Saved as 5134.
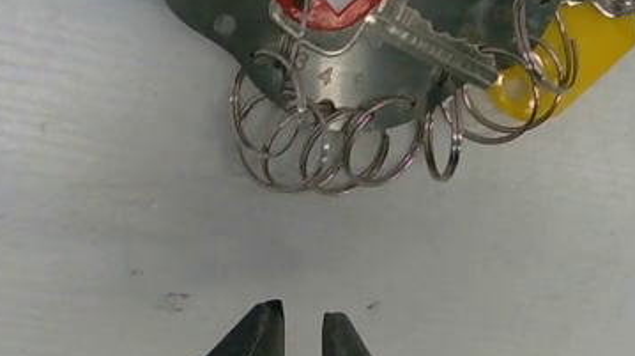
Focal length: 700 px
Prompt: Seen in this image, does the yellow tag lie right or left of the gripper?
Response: right

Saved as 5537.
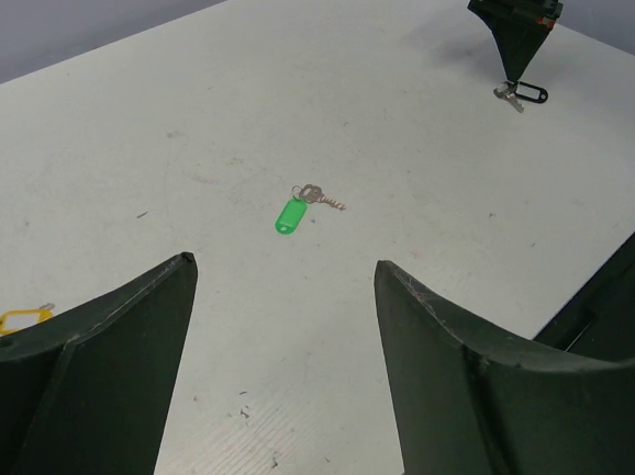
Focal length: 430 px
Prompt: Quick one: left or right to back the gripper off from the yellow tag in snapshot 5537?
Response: right

